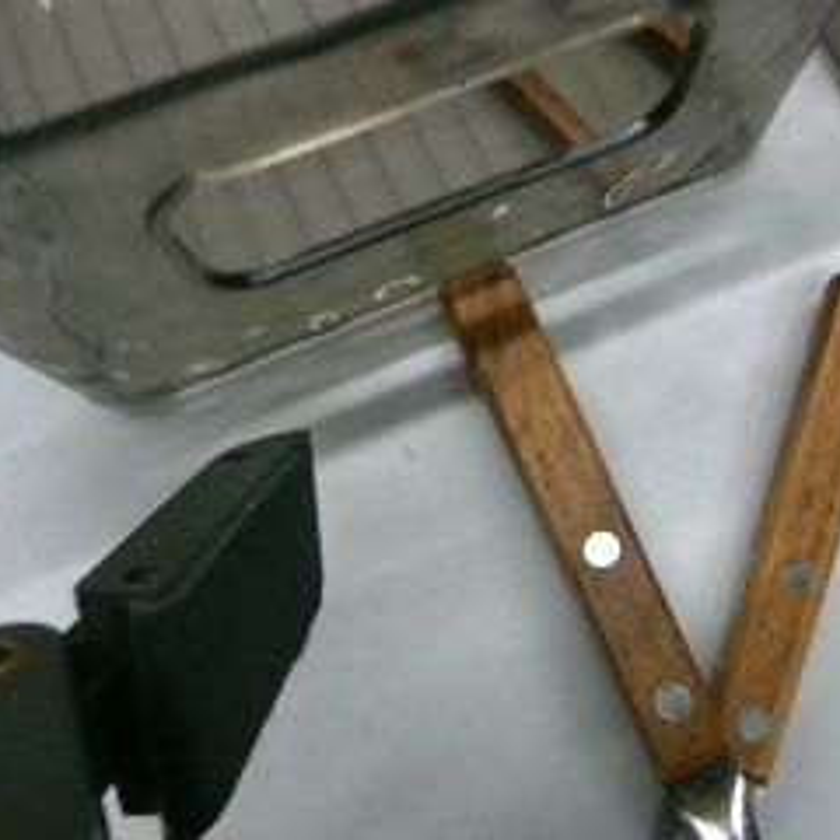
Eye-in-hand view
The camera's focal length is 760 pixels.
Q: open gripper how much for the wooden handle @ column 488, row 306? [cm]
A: The real-world width of the wooden handle @ column 488, row 306 is close to 1.4cm.
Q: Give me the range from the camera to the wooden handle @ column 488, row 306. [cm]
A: The camera sees the wooden handle @ column 488, row 306 at a depth of 14.8cm.
